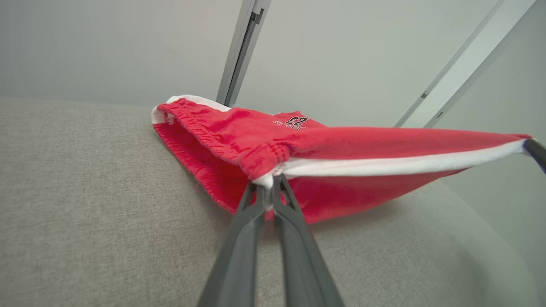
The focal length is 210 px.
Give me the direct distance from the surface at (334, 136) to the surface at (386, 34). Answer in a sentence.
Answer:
The 3D distance between the surface at (334, 136) and the surface at (386, 34) comes to 82.0 cm.
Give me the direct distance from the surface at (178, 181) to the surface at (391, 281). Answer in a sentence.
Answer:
The 3D distance between the surface at (178, 181) and the surface at (391, 281) comes to 21.8 cm.
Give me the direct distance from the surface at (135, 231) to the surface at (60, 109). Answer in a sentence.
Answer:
The 3D distance between the surface at (135, 231) and the surface at (60, 109) comes to 16.5 cm.
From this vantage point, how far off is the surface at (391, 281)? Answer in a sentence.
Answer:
The range from the camera to the surface at (391, 281) is 19.4 cm.
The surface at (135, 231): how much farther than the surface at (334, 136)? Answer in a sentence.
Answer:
Relative to the camera, the surface at (135, 231) is deeper than the surface at (334, 136) by 2.7 cm.
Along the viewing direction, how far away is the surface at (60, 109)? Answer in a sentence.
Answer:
The range from the camera to the surface at (60, 109) is 19.5 cm.
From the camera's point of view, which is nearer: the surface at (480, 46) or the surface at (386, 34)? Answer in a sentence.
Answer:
Of the surface at (480, 46) and the surface at (386, 34), the one in front from the camera's view is the surface at (386, 34).
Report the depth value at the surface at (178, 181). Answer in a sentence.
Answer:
Along the camera's viewing axis, the surface at (178, 181) is 18.2 cm out.
